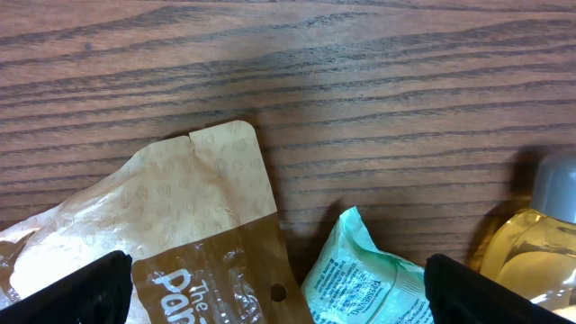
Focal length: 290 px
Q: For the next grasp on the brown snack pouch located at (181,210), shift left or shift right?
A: left
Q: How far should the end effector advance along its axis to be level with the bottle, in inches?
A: 0.9 inches
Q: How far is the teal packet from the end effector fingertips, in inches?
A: 1.8 inches
